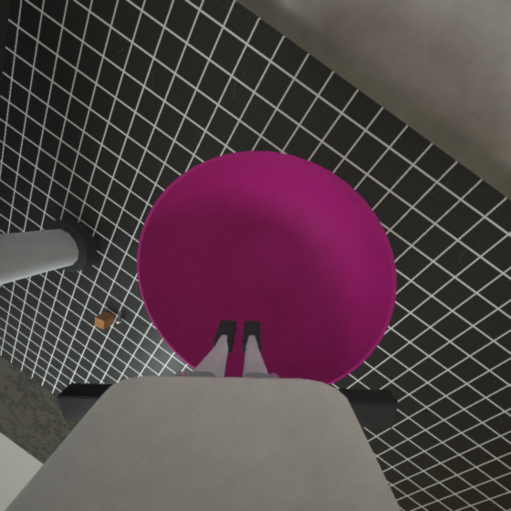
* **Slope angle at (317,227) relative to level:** 49°
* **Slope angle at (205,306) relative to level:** 56°
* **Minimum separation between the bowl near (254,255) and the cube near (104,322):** 214 mm
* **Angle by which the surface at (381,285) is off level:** 83°
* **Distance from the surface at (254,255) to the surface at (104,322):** 311 mm
